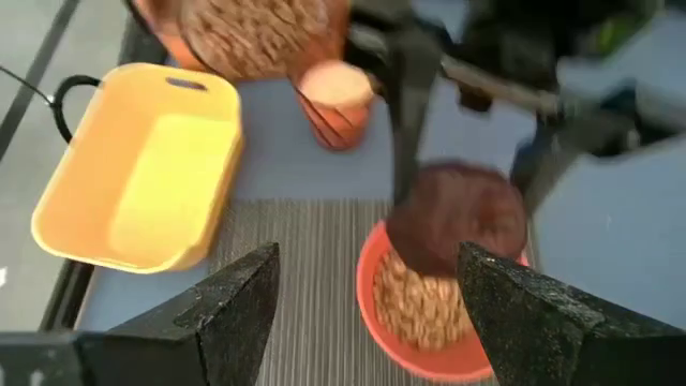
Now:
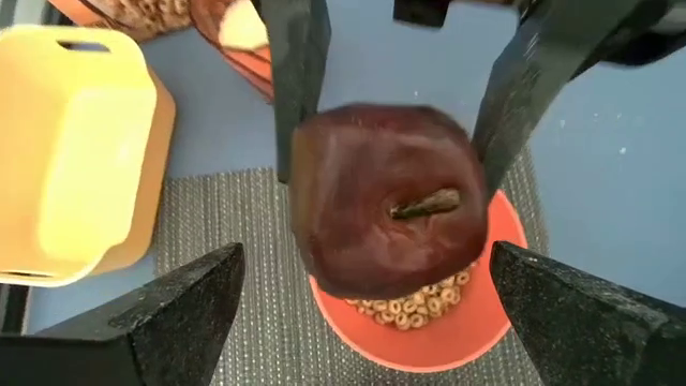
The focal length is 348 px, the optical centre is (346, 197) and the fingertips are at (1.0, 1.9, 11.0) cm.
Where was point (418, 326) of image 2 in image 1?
[436, 346]
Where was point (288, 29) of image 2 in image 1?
[418, 108]
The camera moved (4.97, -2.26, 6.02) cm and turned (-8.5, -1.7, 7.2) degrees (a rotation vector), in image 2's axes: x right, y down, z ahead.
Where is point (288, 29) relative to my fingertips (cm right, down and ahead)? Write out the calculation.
Match in image 1: (418, 108)
Lens distortion: small
With the camera's turn undone = (418, 108) rotated by (8.5, 1.7, -7.2) degrees = (417, 40)
Parallax in x = 417 - 288 = 129 px
Pixels from centre = 417 - 346 = 71 px
Depth = (focal length * move right - pixels from centre * move ahead) / parallax = (348 * 4.97 - 71 * 6.02) / 129 = (1729.56 - 427.42) / 129 = 1302.14 / 129 = 10.1 cm
Right of the camera = (x - centre x) * depth / focal length = (288 - 346) * 10.1 / 348 = -1.7 cm
Down from the camera = (y - centre y) * depth / focal length = (29 - 197) * 10.1 / 348 = -4.9 cm
Offset = (right, down, depth) - fingertips = (-1.7, -4.9, 10.1) - (1.0, 1.9, 11.0) = (-2.7, -6.8, -0.9) cm
Between the fingers? no
